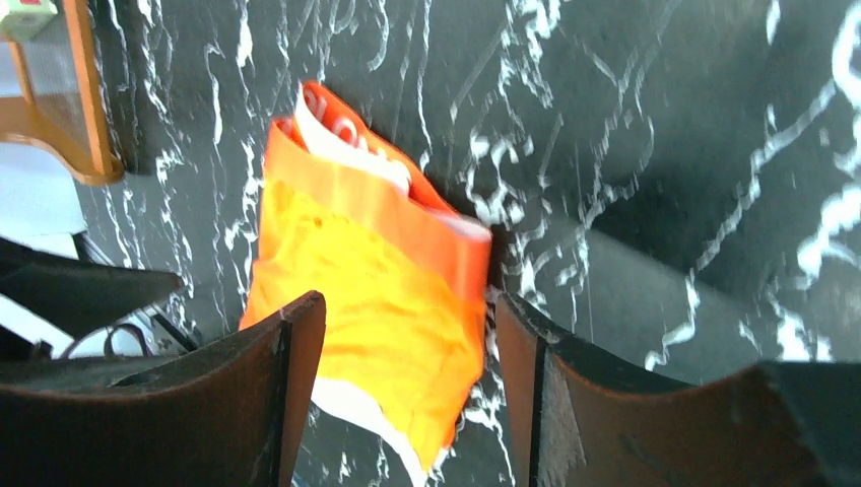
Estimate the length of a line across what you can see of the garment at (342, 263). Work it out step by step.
Actual size ≈ 16.8 cm
Edge pixels: (263, 196), (478, 379)
Size in the image = √((478 − 263)² + (379 − 196)²) = 282 px
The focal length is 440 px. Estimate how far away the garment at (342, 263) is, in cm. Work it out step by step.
Distance = focal length × actual size / size in the image = 440 × 16.8 / 282 = 26.2 cm
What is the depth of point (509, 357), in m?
0.12
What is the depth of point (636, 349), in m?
0.19
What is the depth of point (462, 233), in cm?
19.5
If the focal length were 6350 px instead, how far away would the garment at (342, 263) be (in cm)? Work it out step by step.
Distance = focal length × actual size / size in the image = 6350 × 16.8 / 282 = 378.3 cm
